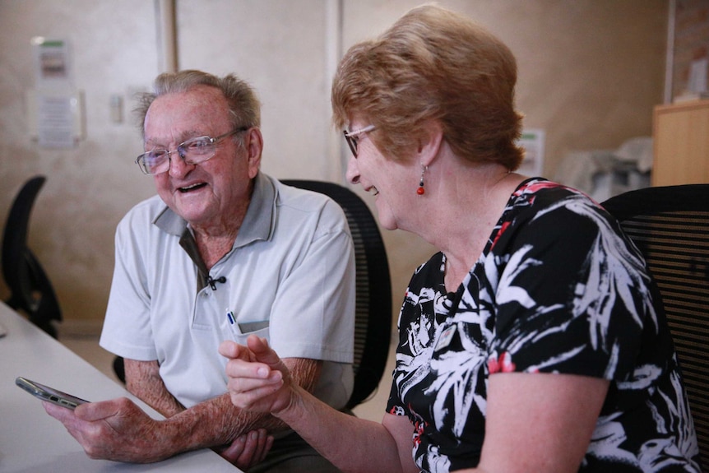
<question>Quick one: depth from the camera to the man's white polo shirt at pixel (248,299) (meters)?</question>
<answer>Approximately 1.580 m</answer>
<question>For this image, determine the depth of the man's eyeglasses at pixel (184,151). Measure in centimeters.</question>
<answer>Approximately 158.2 cm</answer>
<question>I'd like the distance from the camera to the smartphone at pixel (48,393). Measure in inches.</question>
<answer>Approximately 47.6 in</answer>
